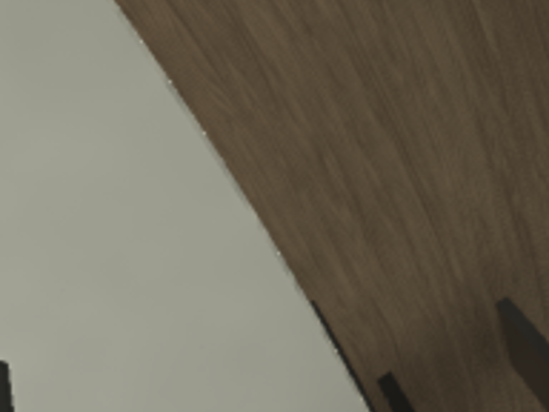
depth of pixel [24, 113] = 0.20 m
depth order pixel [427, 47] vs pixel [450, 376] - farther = pixel [450, 376]
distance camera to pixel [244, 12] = 1.17 m
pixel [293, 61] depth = 1.25 m
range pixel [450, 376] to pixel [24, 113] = 1.81 m
